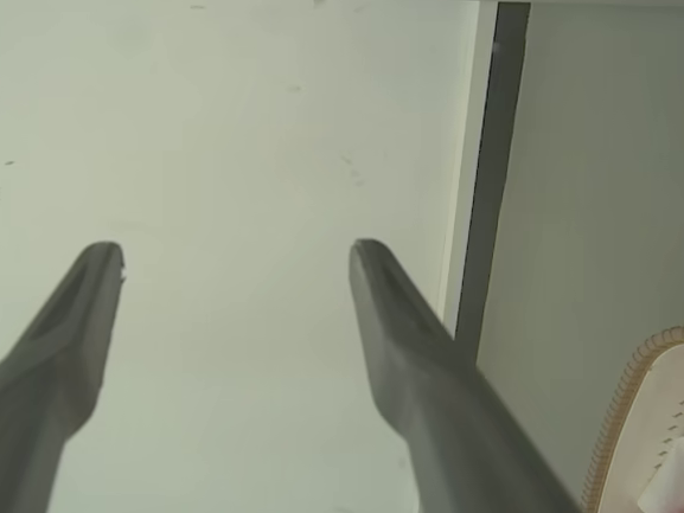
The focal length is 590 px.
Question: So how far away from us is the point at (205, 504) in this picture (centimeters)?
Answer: about 85.7 cm

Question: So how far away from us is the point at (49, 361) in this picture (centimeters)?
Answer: about 7.5 cm

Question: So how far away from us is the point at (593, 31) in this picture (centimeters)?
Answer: about 58.3 cm

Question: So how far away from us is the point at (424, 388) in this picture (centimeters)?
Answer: about 7.7 cm

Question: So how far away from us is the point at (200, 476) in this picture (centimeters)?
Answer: about 83.0 cm

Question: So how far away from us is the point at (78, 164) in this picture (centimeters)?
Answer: about 57.9 cm

